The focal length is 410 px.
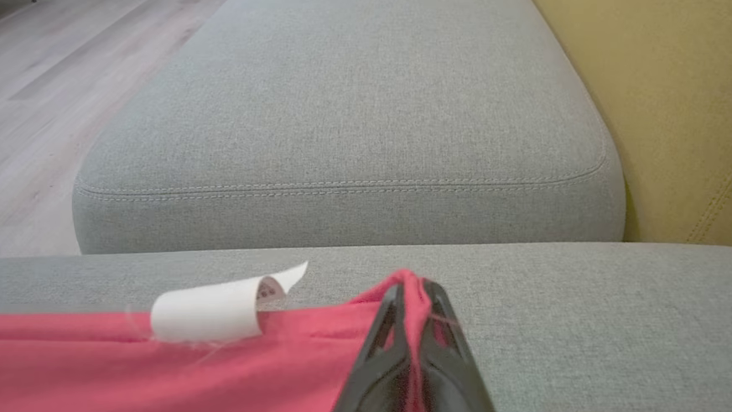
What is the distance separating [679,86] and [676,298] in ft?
0.703

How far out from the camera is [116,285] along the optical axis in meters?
0.261

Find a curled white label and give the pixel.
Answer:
[209, 310]

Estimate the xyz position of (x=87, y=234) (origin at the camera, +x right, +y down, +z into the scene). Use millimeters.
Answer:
(-262, 28, 414)

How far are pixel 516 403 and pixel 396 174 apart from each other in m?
0.232

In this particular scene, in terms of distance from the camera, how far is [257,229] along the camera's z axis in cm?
37.9

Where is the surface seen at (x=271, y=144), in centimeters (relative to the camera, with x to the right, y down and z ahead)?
(-8.4, -5.4, 39.5)

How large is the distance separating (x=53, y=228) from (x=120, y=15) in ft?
4.999

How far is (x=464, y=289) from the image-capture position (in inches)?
8.92

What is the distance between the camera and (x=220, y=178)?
38.7 cm

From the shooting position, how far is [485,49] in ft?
1.632

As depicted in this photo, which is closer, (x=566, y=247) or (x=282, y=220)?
(x=566, y=247)

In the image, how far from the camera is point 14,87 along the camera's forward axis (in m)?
1.561

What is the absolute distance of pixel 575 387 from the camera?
6.55 inches

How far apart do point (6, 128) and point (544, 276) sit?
1.611 meters

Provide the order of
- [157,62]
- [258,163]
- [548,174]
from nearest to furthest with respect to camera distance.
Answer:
[548,174]
[258,163]
[157,62]

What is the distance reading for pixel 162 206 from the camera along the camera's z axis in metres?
0.391
